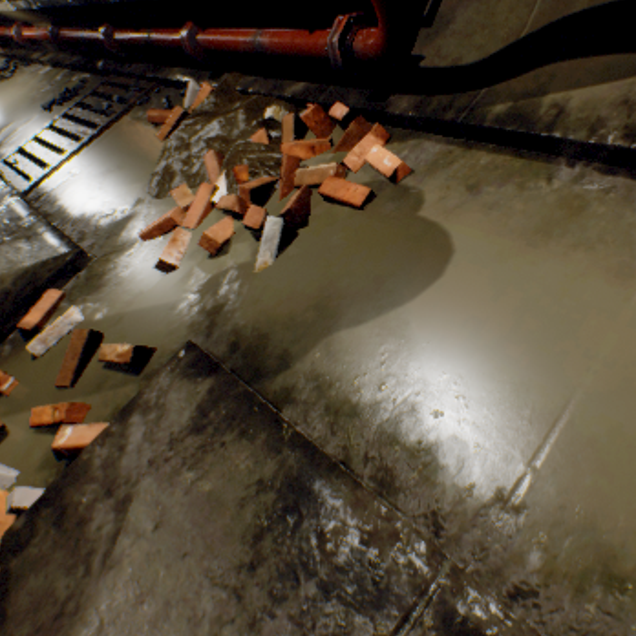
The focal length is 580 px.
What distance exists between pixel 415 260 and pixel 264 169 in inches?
58.3

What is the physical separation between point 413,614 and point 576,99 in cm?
217

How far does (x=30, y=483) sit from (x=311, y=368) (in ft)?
4.84

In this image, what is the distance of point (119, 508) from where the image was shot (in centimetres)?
243

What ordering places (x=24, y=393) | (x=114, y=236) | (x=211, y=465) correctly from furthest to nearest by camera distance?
(x=114, y=236), (x=24, y=393), (x=211, y=465)

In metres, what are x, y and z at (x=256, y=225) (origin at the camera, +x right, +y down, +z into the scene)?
(-0.32, -0.53, 3.29)

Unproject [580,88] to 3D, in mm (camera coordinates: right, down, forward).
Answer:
(1241, -1087, 2490)

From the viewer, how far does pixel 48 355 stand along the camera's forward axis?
12.3 ft

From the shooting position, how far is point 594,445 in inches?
68.9

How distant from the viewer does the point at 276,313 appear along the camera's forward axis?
290cm

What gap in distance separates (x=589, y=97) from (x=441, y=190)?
83cm

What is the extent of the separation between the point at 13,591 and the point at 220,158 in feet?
8.64

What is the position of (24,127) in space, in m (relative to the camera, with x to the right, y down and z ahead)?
(-3.45, -2.35, 7.41)

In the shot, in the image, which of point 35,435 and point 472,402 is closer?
point 472,402

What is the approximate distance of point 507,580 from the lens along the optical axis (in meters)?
1.70

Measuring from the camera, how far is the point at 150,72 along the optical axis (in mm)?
6037

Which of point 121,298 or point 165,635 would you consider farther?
point 121,298

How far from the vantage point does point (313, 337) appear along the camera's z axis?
8.78ft

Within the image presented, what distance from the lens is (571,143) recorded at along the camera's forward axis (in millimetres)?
2379

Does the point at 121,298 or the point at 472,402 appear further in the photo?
the point at 121,298

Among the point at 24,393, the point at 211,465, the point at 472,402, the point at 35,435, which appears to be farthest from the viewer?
the point at 24,393

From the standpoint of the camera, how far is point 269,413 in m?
2.37

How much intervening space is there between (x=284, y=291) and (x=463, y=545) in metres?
1.53
